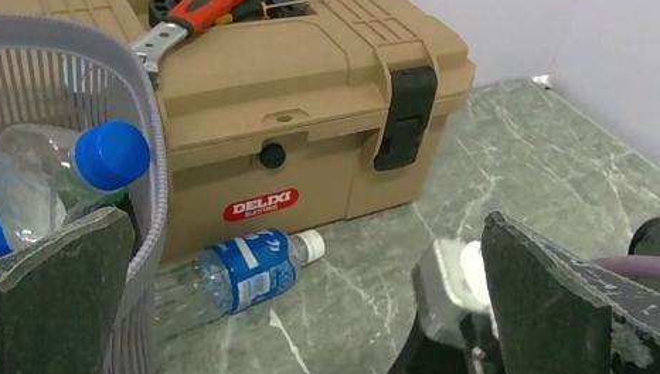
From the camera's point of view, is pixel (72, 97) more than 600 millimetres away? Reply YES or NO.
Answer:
NO
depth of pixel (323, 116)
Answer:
Approximately 525 millimetres.
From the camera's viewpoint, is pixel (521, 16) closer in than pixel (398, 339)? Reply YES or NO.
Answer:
NO
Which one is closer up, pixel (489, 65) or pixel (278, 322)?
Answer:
That would be pixel (278, 322).
